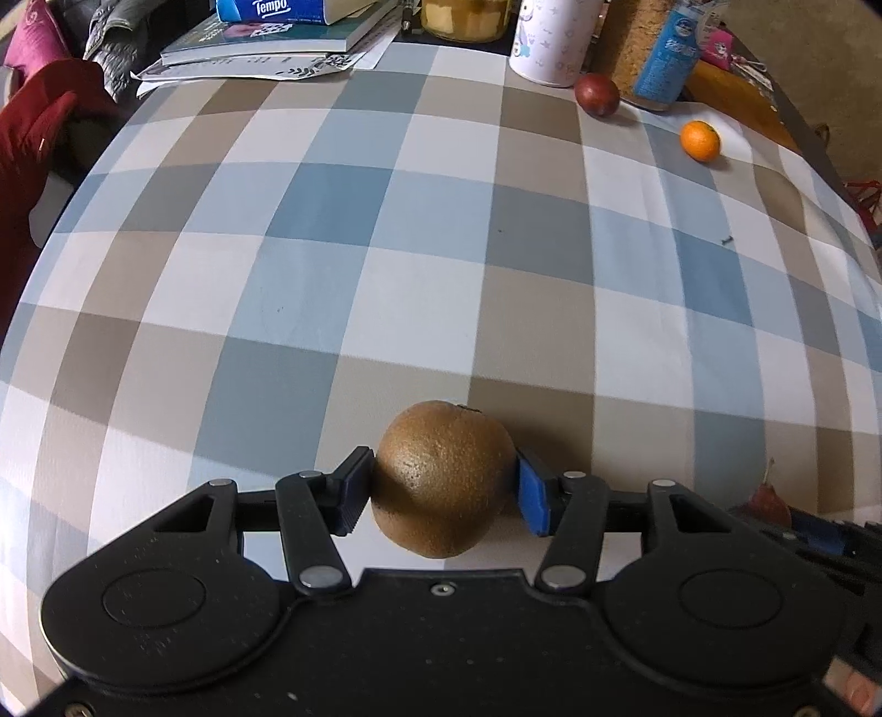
The physical width of the brown kiwi at (444, 479) comes out to 4.8 cm.
From the viewpoint of this photo, the desk at (386, 265) is 21.5 cm away.
A string stretched from the brown kiwi at (444, 479) to the desk at (386, 265) would measure 12.9 cm.
The estimated depth of the brown kiwi at (444, 479) from the camera is 12.6 cm.
